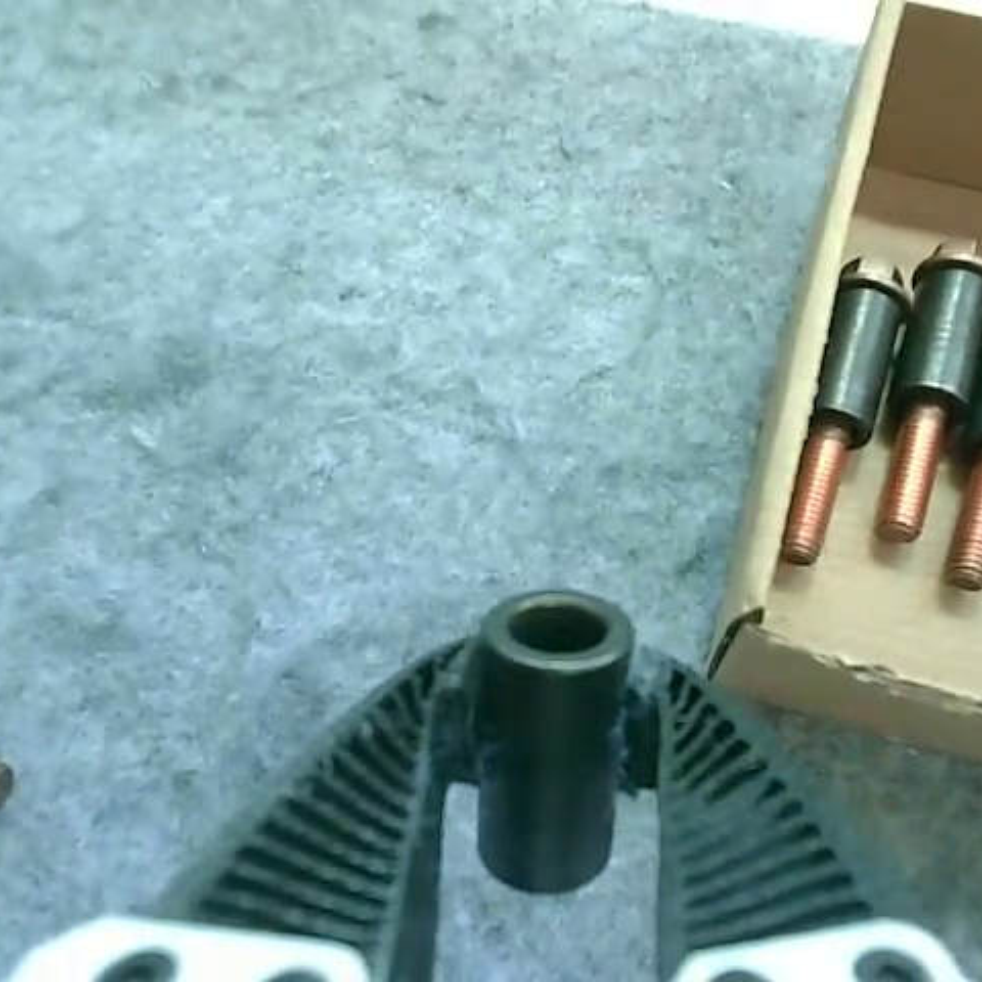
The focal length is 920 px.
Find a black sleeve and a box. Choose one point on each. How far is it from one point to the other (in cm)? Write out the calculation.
Black sleeve: pixel (549, 727), depth ≈ 11.3 cm
Box: pixel (950, 706), depth ≈ 14.4 cm
Difference in the image plane ≈ 6.1 cm
Depth difference = 14.4 - 11.3 = 3.1 cm
Total distance = sqrt(difference in the image plane^2 + depth difference^2) = sqrt(6.1^2 + 3.1^2) = 6.8 cm
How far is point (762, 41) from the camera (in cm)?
27.1
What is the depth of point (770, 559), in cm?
14.9
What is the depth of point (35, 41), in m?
0.27
